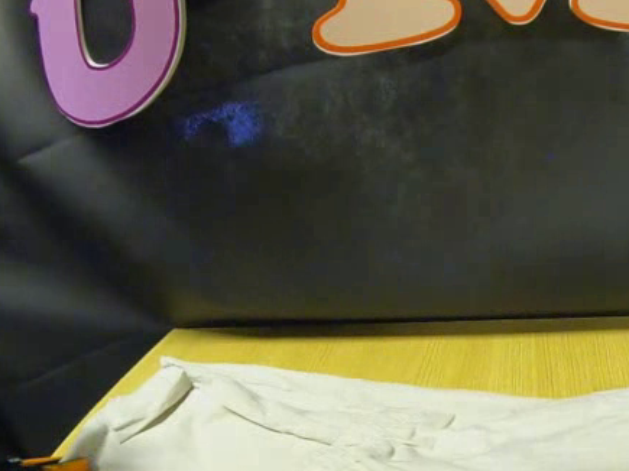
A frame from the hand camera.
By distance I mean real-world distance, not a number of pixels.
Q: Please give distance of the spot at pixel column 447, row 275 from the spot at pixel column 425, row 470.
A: 271 millimeters
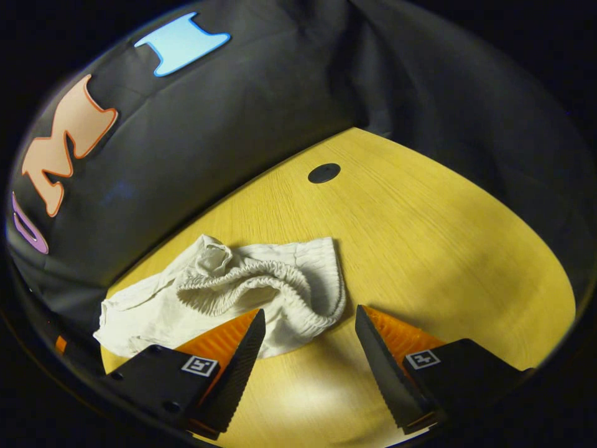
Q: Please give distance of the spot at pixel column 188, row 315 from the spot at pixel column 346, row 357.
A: 207 millimeters
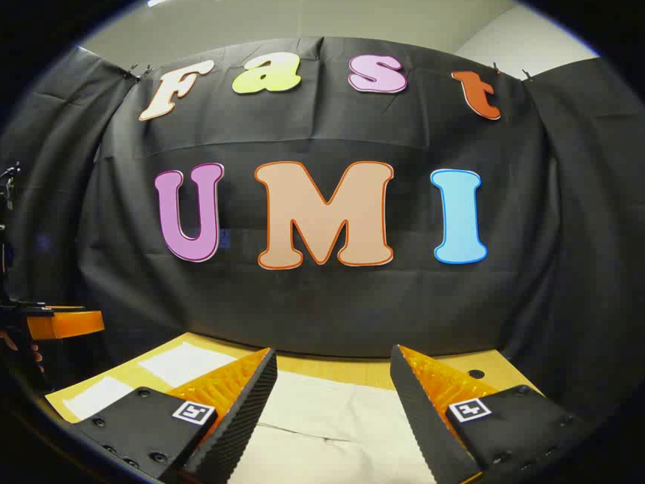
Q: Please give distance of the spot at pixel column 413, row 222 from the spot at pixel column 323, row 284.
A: 262 millimeters
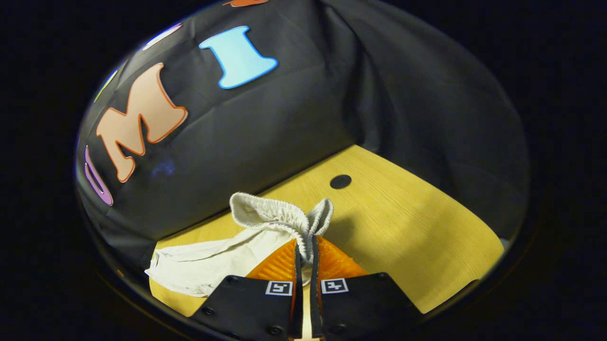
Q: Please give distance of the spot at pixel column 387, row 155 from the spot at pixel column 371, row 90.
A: 257 millimeters
